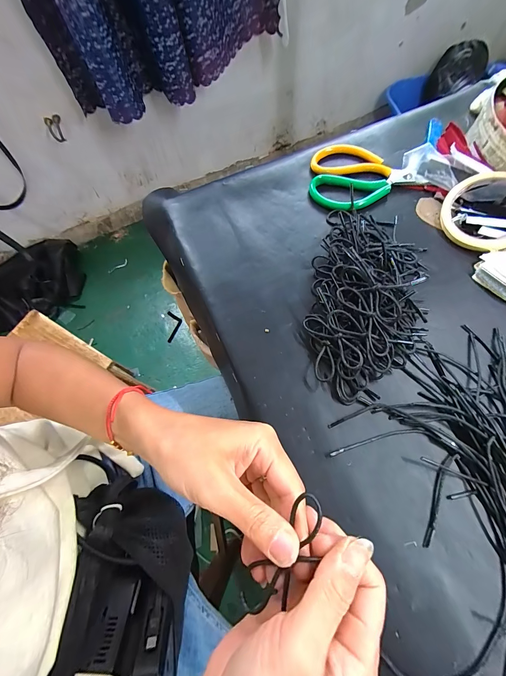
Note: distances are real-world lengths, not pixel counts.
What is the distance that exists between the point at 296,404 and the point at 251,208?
0.246m

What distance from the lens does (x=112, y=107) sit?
83.2 centimetres

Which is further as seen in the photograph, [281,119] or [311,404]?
[281,119]

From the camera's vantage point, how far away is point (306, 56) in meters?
0.959

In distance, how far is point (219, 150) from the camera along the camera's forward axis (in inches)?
49.33

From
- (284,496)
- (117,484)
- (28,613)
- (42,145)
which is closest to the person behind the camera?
(284,496)

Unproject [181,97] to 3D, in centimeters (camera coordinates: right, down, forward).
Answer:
(-21.3, -73.3, 85.3)

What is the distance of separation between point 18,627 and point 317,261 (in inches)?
14.98

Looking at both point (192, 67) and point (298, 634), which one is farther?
point (192, 67)

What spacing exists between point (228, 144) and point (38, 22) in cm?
68.1

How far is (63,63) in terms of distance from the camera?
0.808 metres

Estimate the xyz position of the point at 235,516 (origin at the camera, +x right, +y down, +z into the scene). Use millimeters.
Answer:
(-9, 99, 174)

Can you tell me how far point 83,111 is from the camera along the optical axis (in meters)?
0.924

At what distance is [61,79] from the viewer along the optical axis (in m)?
0.838

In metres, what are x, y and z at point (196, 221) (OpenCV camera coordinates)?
(-0.070, -0.149, 0.365)

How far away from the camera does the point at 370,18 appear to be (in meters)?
0.952

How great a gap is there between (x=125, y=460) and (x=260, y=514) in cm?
25.1

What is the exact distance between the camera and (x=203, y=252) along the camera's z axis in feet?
1.154

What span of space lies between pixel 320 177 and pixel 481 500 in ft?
1.233

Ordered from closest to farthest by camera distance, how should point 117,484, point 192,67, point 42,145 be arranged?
point 117,484 < point 192,67 < point 42,145

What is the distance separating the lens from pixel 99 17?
669 mm

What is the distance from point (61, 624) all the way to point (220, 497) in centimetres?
20.2

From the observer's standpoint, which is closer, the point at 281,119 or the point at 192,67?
the point at 192,67
